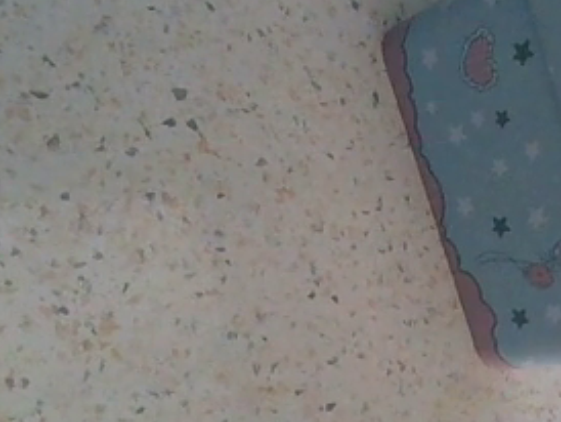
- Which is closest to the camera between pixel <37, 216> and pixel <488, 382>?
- pixel <37, 216>
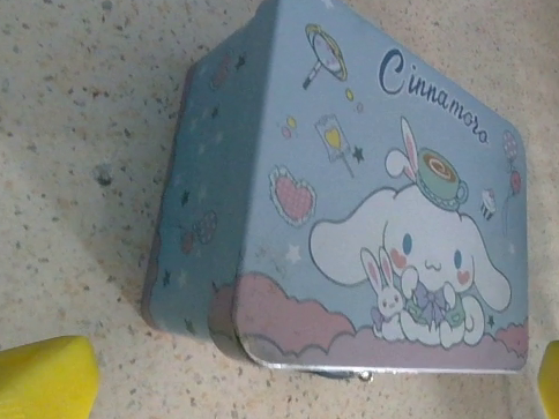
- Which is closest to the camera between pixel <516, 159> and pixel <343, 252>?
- pixel <343, 252>
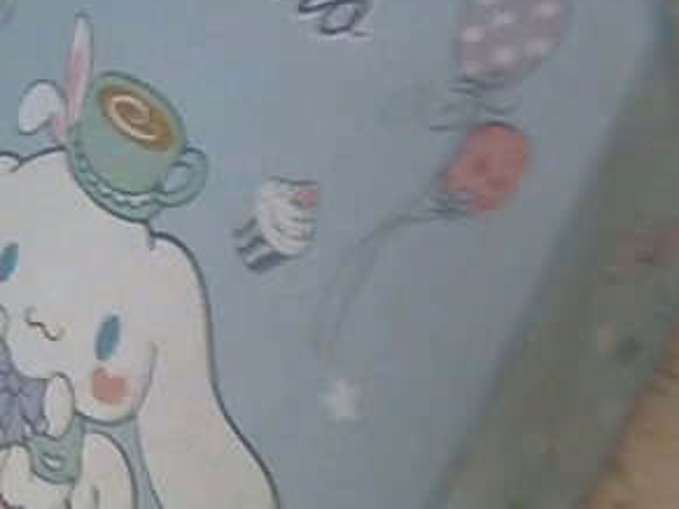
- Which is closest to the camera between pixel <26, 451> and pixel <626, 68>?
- pixel <626, 68>
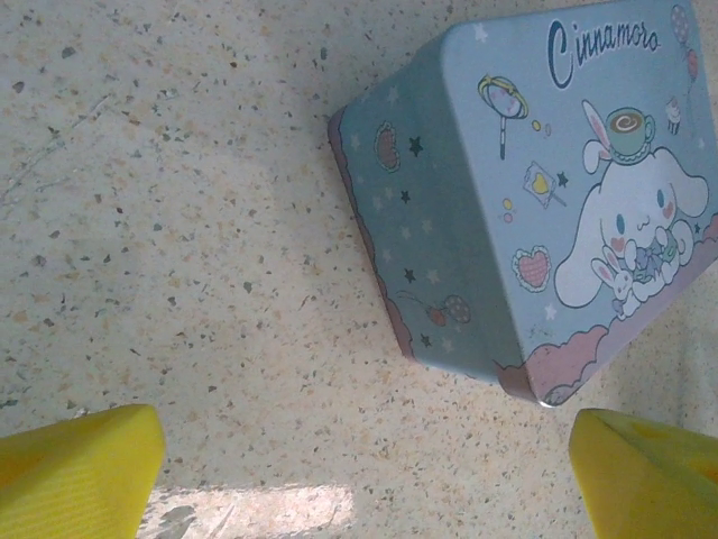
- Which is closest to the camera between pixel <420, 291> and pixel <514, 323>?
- pixel <514, 323>
